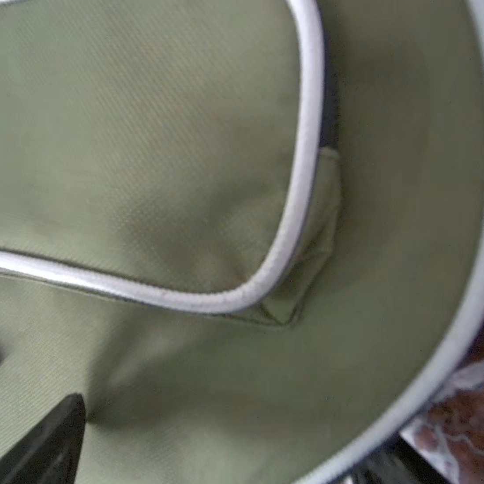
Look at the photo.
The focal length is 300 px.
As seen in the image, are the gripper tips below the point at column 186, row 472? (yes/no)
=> no
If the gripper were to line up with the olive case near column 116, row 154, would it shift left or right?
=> left
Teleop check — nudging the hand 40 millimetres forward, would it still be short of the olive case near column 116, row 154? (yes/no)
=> no
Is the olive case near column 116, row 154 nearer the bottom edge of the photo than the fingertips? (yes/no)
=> no
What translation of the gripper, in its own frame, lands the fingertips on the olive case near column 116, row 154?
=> 25 millimetres left, 71 millimetres up, 16 millimetres forward
